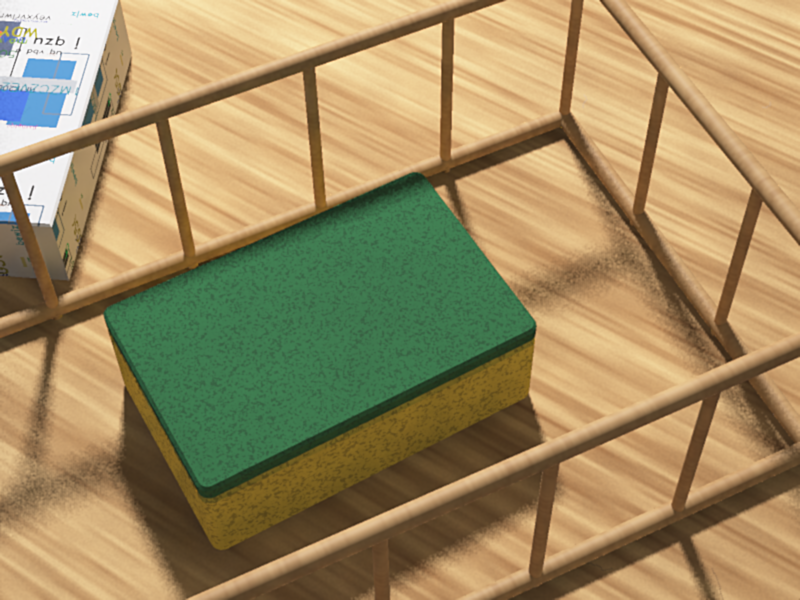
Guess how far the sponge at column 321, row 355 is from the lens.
42.2 centimeters

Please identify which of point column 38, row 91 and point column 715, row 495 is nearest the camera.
Point column 715, row 495

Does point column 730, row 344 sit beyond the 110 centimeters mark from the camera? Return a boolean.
False

